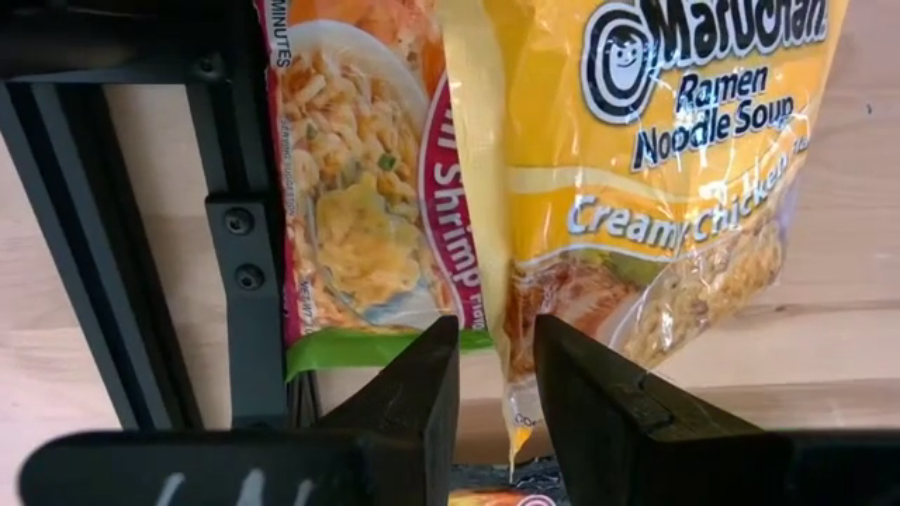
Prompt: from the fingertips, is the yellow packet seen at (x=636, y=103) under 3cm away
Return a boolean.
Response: False

